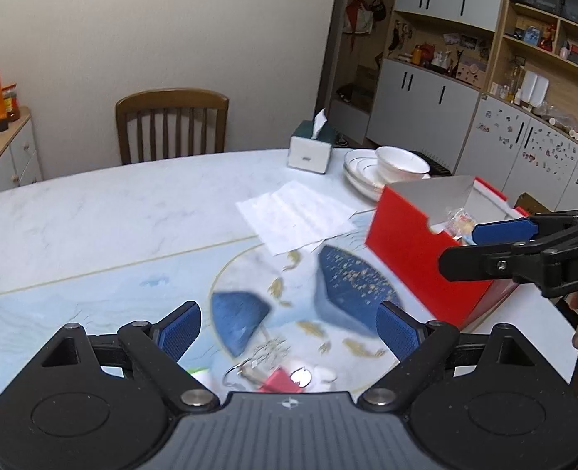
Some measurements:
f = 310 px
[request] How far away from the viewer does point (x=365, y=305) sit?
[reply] 38.8 cm from the camera.
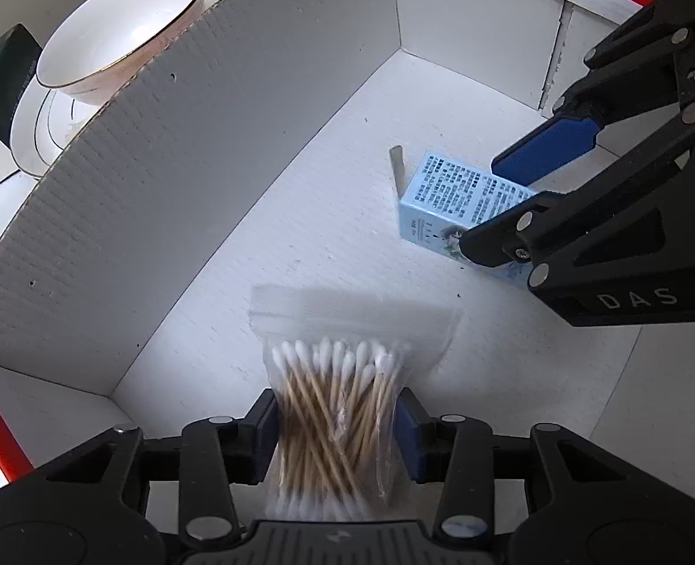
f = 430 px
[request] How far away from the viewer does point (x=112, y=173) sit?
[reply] 14.3 cm from the camera.
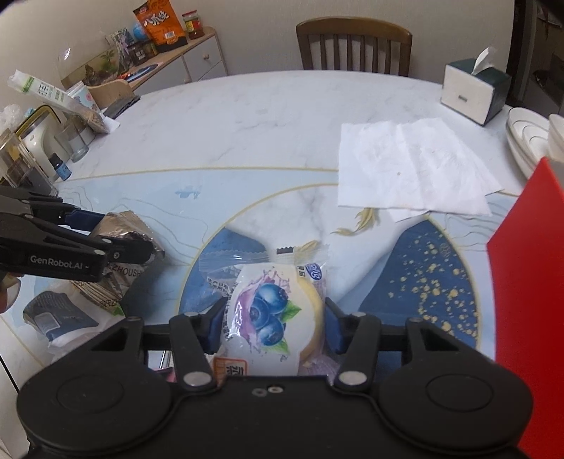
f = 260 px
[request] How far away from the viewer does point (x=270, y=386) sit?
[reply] 5.3 cm from the camera.
